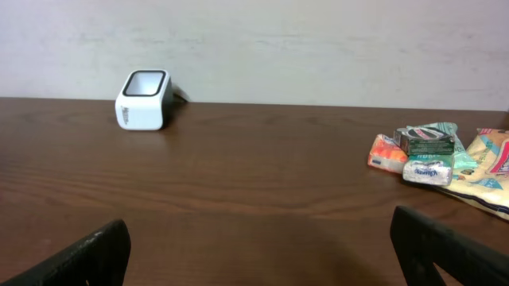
<question>Say whether the arm needs to shift left or right to align with the teal packet located at (464, 161). Use a full sentence.</question>
<answer>Compared with the jaws, the teal packet located at (464, 161) is off to the right.</answer>
<question>Tell me how much farther the gripper must advance to line up with the teal packet located at (464, 161). A rough figure will do. Use a full sentence.</question>
<answer>The forward offset of the teal packet located at (464, 161) from the gripper's fingertips along the approach axis is 25 centimetres.</answer>
